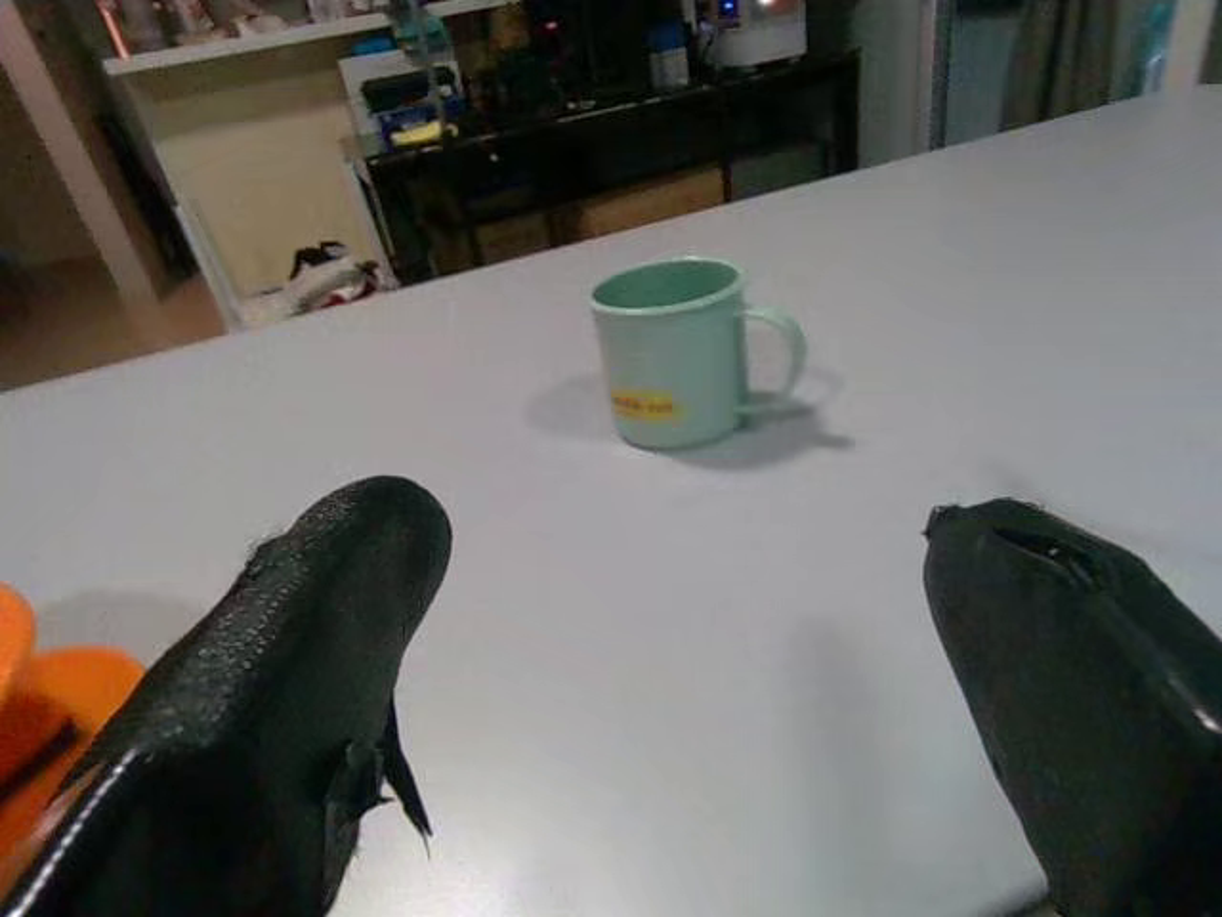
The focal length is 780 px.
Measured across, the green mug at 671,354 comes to 0.09 meters.
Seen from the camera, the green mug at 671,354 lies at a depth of 0.35 meters.
